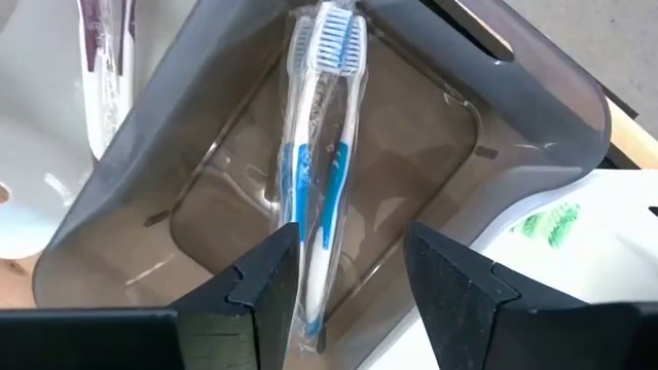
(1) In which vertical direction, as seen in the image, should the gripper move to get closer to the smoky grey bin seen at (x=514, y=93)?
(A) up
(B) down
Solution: (A) up
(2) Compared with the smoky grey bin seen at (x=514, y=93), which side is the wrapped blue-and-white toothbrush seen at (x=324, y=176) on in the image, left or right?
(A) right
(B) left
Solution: (B) left
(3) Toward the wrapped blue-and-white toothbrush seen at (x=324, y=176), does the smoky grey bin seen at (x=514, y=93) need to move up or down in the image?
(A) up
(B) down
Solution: (B) down
